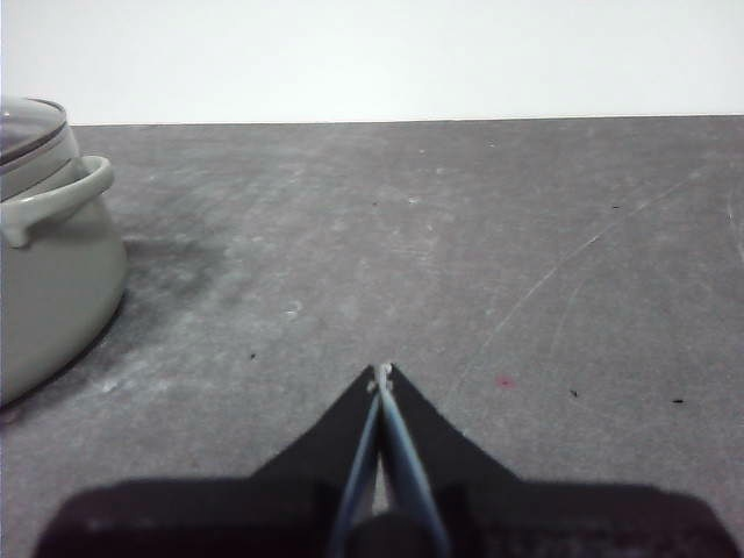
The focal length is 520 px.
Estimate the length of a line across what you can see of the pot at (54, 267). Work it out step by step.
True span ≈ 16.6 cm
Edge pixels: (63, 109), (63, 367)
Span in pixels = 367 − 109 = 258 px
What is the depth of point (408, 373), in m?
0.314
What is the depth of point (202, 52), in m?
0.775
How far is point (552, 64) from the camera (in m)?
0.688
